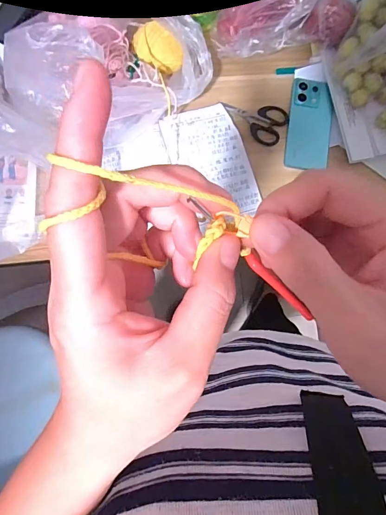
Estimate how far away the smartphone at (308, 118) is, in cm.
62.6
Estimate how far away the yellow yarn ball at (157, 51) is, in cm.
56.8
